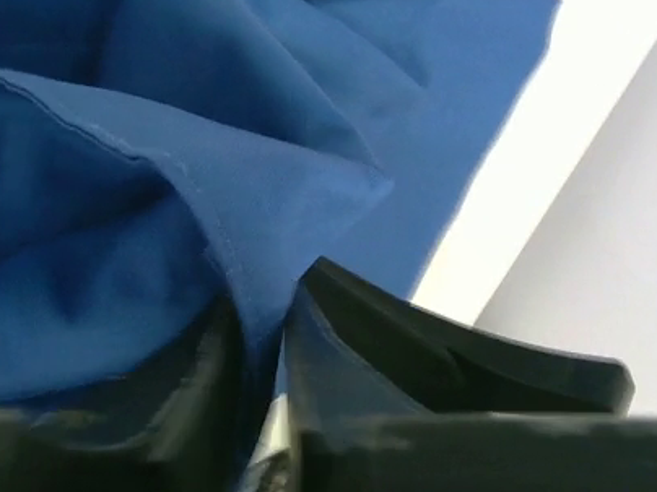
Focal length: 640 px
How far off is the surface at (34,268) from whoever took this picture? Roughly is fine.
6 inches
Need depth of the surface at (596,372) from the camera. Roughly is fine.
9 inches
Judging from the image, how far is the surface at (34,268) from the surface at (91,359)? Roughly is fine.
1 inch
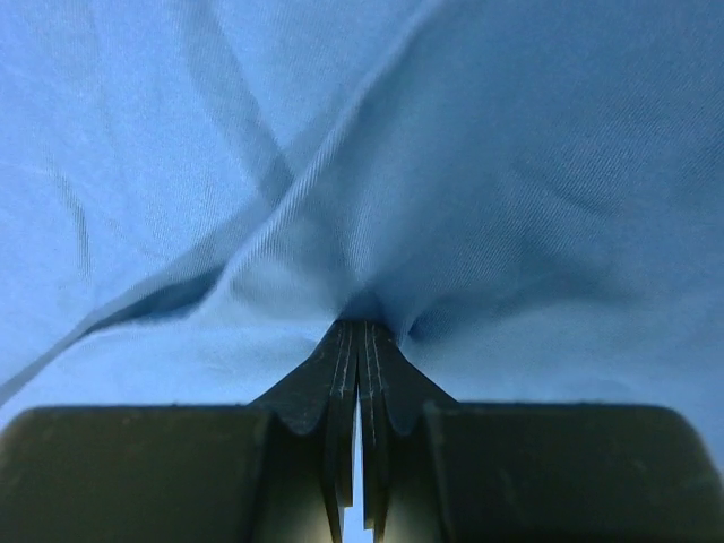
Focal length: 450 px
How far off is the surface at (346,360) from whoever took this picture? Roughly is fine.
4 inches
Need depth of the surface at (646,59) from the camera. Roughly is fine.
4 inches
Judging from the image, how far is the surface at (646,59) from the surface at (640,387)? Roughly is fine.
4 inches
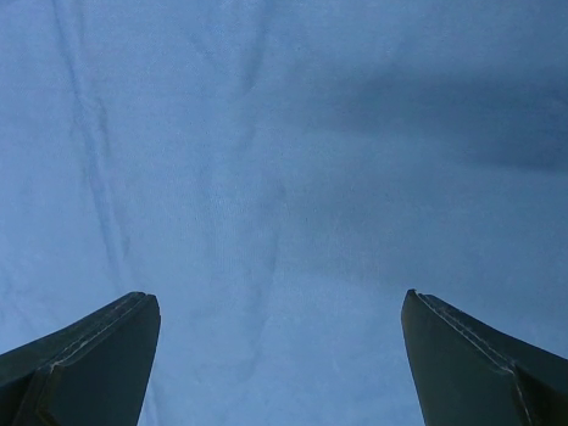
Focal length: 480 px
How far off is the surface at (17,229) from whoever took this picture? Roughly is fine.
11 inches
Need depth of the surface at (351,343) from the camera. Roughly is fine.
10 inches
Judging from the image, how far is the surface at (122,291) from the surface at (17,229)? Roughly is fine.
3 inches
